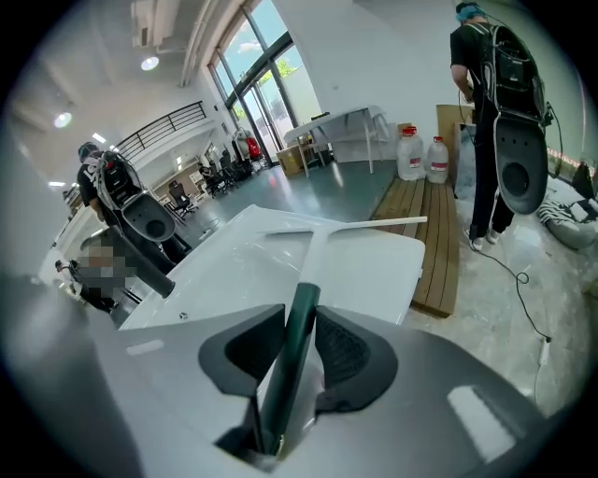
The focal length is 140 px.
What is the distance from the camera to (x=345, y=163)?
2049 millimetres

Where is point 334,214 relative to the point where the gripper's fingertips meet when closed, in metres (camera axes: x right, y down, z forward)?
(0.282, -0.228, 1.031)

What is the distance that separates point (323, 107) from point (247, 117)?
9.089 feet

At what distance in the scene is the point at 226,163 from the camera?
10.964 feet

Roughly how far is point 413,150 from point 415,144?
76 mm

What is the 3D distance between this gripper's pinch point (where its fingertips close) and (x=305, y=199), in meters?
1.484

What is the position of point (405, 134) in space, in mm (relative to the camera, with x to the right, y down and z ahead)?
(1047, -1012, 1033)

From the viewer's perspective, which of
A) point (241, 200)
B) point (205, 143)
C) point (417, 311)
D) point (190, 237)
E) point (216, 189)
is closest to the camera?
point (417, 311)

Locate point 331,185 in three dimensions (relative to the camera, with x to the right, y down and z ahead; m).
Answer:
(0.355, -0.588, 1.573)

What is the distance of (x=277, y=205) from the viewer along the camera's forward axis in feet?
5.372

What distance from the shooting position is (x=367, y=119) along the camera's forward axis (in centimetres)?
109.6

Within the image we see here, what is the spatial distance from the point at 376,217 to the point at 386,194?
38.5 cm

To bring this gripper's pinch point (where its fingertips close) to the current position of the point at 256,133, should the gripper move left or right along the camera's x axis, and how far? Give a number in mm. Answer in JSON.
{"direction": "left", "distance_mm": 1309}

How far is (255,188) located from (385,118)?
251.2 cm

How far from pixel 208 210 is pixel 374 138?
3.450m

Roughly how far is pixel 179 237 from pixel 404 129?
9.306 ft

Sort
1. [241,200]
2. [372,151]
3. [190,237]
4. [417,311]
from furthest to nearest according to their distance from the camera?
[241,200] > [190,237] > [372,151] > [417,311]

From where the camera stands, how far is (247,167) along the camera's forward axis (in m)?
4.089

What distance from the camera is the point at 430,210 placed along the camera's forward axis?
3.142 ft

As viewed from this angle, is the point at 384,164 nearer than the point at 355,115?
No

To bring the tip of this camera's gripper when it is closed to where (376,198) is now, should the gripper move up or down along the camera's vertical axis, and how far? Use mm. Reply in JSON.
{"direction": "up", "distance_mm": 370}

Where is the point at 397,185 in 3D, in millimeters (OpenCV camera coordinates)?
(1008, -523, 1249)

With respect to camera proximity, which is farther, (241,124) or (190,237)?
(241,124)

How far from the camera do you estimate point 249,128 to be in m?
3.544

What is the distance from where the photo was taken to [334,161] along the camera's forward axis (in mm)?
2310

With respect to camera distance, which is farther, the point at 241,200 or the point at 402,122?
the point at 241,200

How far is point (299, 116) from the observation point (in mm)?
2431
